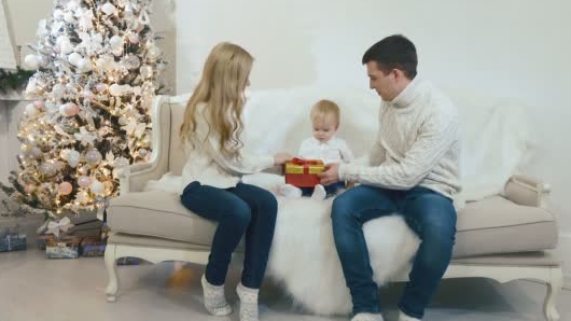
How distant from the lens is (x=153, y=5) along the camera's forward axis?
180 inches

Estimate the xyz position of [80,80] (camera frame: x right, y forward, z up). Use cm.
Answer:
(-133, 335, 52)

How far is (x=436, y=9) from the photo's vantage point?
10.5 ft

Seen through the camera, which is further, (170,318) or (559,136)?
(559,136)

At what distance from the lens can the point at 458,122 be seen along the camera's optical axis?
222 centimetres

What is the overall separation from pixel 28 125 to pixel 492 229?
2869 millimetres

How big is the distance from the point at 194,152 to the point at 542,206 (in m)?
1.57

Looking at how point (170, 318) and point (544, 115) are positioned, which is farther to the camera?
point (544, 115)

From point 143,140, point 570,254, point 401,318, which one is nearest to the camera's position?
point 401,318

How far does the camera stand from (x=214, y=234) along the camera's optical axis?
222 centimetres

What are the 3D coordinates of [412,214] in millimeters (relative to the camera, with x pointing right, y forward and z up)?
(530, 2157, -228)

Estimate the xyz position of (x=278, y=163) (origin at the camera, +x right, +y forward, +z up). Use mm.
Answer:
(-35, 2592, -14)

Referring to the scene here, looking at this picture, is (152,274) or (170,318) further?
(152,274)

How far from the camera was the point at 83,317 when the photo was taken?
7.35 feet

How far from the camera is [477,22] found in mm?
3092

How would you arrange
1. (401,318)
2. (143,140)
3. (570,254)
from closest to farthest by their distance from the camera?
(401,318)
(570,254)
(143,140)

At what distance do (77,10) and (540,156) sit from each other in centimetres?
298

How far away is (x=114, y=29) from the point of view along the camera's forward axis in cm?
341

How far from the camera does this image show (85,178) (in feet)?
10.6

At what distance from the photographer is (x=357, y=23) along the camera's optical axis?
11.4 ft

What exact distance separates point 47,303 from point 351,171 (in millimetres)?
1539

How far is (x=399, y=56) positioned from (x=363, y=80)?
1276 mm

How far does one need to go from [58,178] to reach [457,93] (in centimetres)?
254
